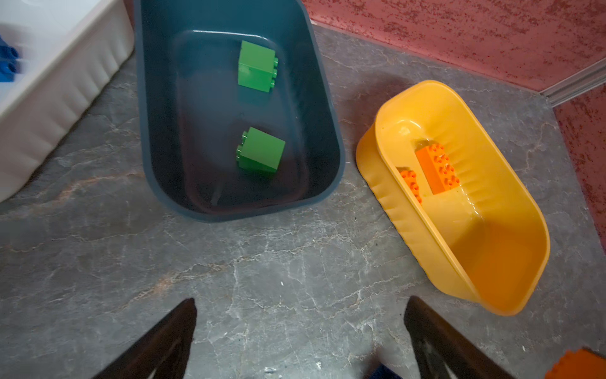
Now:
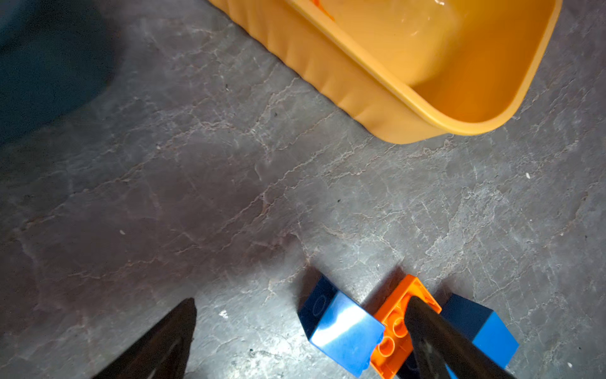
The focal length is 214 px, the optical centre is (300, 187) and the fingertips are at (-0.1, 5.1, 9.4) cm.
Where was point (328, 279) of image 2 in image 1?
[388, 369]
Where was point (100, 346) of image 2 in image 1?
[248, 354]
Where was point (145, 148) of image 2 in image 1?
[307, 238]
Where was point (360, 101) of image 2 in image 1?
[432, 262]
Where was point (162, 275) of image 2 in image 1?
[293, 321]
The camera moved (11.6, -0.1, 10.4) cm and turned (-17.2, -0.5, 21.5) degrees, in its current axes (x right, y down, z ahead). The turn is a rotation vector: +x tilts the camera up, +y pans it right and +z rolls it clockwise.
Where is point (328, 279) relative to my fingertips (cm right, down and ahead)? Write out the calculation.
Same point in image 1: (388, 369)
Lens distortion: small
With the camera's turn undone = (388, 369) rotated by (17.2, 0.5, -21.5) degrees = (417, 245)
Parallax in x = 417 − 328 = 89 px
Pixels from centre = 417 − 300 = 117 px
Depth = (focal length × move right − pixels from centre × move ahead) ÷ parallax = (214 × 11.6 − 117 × 10.4) ÷ 89 = (2482.4 − 1216.8) ÷ 89 = 1265.6 ÷ 89 = 14.2 cm
Right of the camera ≈ 1.9 cm
Down from the camera ≈ 5.7 cm
From the fingertips = (right, down, depth) − fingertips = (1.9, 5.7, 14.2) − (-0.1, 5.1, 9.4) = (2.0, 0.6, 4.8) cm
If I closed now, would that point be between the fingertips? no
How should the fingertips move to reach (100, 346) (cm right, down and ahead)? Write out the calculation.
Same point in image 1: (248, 354)
Lens distortion: small
With the camera's turn undone = (248, 354) rotated by (17.2, 0.5, -21.5) degrees = (302, 275)
Parallax in x = 302 − 100 = 202 px
Pixels from centre = 302 − 300 = 2 px
Depth = (focal length × move right − pixels from centre × move ahead) ÷ parallax = (214 × 11.6 − 2 × 10.4) ÷ 202 = (2482.4 − 20.8) ÷ 202 = 2461.6 ÷ 202 = 12.2 cm
Right of the camera ≈ -11.5 cm
Down from the camera ≈ 8.5 cm
From the fingertips = (right, down, depth) − fingertips = (-11.5, 8.5, 12.2) − (-0.1, 5.1, 9.4) = (-11.4, 3.4, 2.8) cm
If I closed now, would that point be between the fingertips? no
